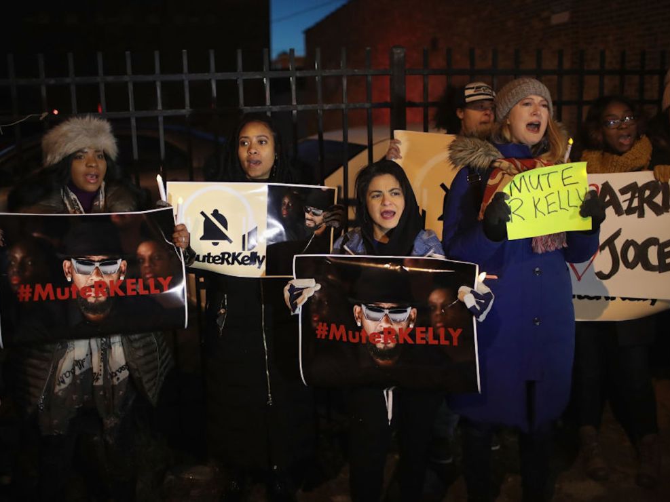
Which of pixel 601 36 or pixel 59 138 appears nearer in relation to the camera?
pixel 59 138

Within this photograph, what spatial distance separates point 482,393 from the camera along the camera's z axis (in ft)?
9.83

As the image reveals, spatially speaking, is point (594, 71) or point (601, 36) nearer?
point (594, 71)

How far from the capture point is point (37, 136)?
24.0ft

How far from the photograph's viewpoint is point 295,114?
390 centimetres

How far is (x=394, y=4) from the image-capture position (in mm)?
19586

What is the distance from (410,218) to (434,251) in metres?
0.19

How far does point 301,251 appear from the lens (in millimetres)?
3345

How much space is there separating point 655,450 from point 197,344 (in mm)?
3882

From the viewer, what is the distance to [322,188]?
3.34m

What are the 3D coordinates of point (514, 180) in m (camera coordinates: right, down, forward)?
(0.76, -0.30, 2.73)

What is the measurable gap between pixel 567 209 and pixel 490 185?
34cm

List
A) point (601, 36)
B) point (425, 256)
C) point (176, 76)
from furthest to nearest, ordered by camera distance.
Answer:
point (601, 36), point (176, 76), point (425, 256)

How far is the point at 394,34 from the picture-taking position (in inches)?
777

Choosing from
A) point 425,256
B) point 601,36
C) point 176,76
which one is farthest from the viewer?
point 601,36

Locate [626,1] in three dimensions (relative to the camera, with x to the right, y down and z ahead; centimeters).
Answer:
(501, -430, 1112)

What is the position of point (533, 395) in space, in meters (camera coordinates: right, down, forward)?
(0.92, 0.67, 2.99)

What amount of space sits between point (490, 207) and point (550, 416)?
1.07 m

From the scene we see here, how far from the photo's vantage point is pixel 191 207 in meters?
3.31

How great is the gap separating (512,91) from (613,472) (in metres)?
2.32

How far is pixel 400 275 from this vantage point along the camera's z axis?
9.11 ft

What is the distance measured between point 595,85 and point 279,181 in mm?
10007

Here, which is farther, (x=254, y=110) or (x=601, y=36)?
(x=601, y=36)
